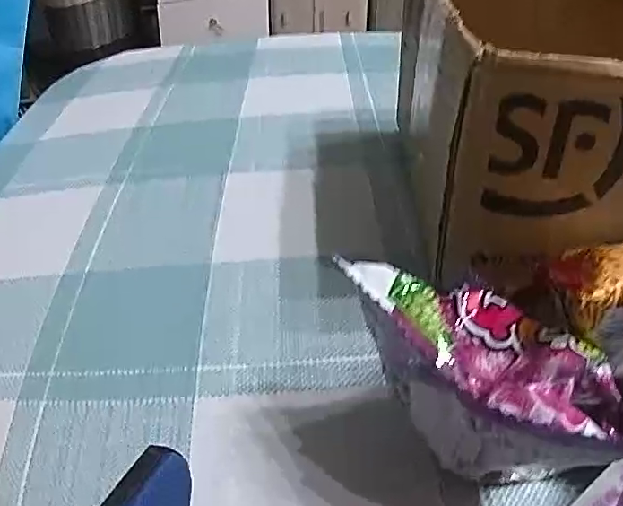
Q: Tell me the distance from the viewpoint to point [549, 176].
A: It's roughly 0.180 meters from the lens.
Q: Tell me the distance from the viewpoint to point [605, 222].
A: It's roughly 0.190 meters from the lens.
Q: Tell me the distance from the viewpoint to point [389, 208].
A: It's roughly 0.274 meters from the lens.
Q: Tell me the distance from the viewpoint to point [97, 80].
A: It's roughly 0.459 meters from the lens.
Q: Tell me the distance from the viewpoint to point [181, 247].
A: It's roughly 0.259 meters from the lens.
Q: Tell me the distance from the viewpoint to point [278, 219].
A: It's roughly 0.272 meters from the lens.
